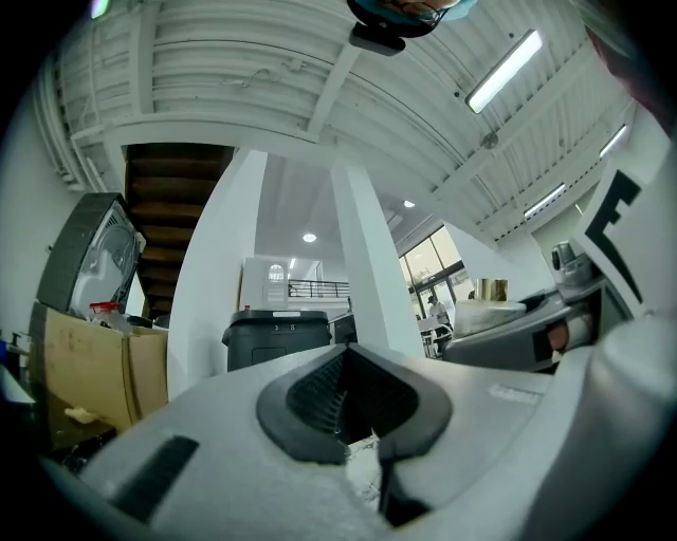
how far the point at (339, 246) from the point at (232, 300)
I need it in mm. 5636 mm
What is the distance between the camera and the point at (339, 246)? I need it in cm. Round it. 671 cm
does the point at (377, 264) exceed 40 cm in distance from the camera Yes
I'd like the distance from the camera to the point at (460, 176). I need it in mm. 1645 mm
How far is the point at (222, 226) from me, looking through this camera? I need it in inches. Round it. 32 in
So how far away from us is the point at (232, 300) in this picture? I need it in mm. 1275 mm
